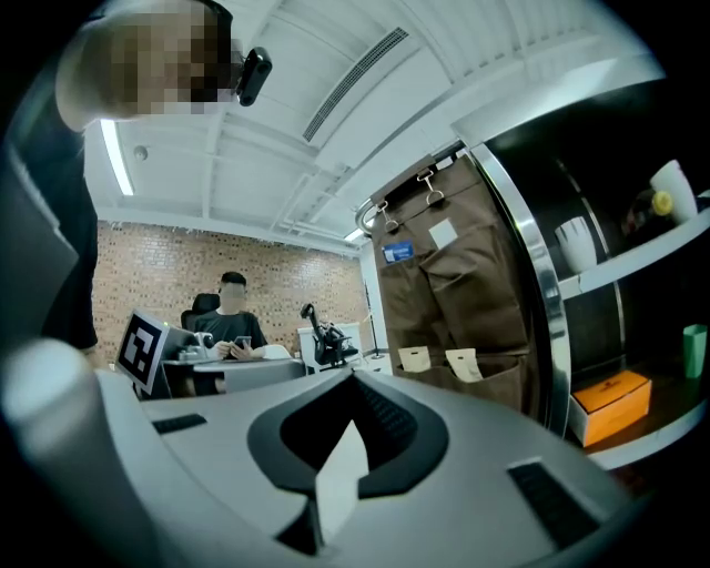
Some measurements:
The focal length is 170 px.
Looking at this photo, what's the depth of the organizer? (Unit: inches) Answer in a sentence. It's roughly 7.8 inches from the lens.
